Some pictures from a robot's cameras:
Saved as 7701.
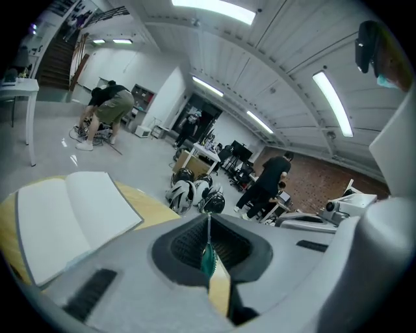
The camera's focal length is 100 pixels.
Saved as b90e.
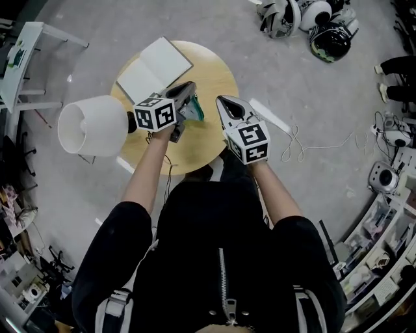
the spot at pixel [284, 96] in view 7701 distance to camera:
1.73 m
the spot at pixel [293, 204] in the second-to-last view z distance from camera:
2.18 m
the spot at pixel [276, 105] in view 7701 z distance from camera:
2.32 m
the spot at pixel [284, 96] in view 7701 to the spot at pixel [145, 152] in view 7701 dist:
3.63 m
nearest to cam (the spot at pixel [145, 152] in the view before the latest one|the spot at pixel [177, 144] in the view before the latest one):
The spot at pixel [145, 152] in the view before the latest one
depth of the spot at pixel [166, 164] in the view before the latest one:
2.19 m
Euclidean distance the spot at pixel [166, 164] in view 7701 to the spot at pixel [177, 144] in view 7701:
1.70 m
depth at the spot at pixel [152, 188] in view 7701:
1.32 m
